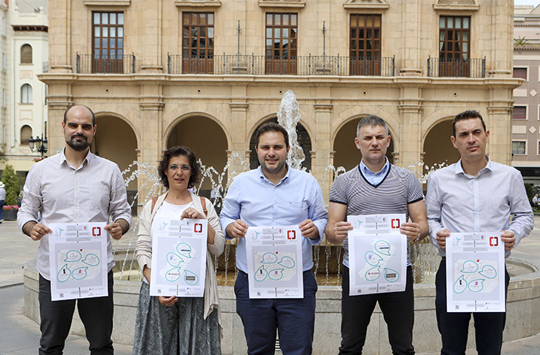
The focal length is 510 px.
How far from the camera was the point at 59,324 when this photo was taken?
11.9 ft

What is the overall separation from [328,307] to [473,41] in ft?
71.8

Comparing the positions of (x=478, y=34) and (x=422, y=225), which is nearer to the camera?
(x=422, y=225)

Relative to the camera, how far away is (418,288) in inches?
205

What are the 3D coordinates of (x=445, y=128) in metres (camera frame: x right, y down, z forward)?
(9.32, -2.61, 27.23)

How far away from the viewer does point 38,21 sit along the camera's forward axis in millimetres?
48062

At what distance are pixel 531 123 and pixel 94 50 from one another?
39.3 meters

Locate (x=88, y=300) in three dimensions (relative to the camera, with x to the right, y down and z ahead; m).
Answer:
(-1.31, 0.89, 3.70)

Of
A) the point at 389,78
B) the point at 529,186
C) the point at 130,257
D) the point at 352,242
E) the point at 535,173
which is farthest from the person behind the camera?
the point at 535,173

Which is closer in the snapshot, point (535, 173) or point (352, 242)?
point (352, 242)

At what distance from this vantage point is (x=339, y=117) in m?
23.0

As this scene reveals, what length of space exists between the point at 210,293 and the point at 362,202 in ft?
3.98

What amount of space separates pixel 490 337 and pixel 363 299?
90 cm

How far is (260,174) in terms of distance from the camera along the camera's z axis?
3541 millimetres

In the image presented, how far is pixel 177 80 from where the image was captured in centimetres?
2281

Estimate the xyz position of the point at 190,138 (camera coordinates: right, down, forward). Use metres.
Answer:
(-4.39, -2.15, 28.34)

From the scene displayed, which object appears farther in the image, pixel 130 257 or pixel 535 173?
pixel 535 173

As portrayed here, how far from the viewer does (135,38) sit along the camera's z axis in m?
23.1

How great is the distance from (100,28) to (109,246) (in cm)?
2202

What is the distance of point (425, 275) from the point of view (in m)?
7.84

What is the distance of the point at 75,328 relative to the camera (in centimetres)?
567

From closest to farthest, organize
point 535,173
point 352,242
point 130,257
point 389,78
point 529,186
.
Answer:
1. point 352,242
2. point 130,257
3. point 389,78
4. point 529,186
5. point 535,173

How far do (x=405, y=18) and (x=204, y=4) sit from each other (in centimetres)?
900
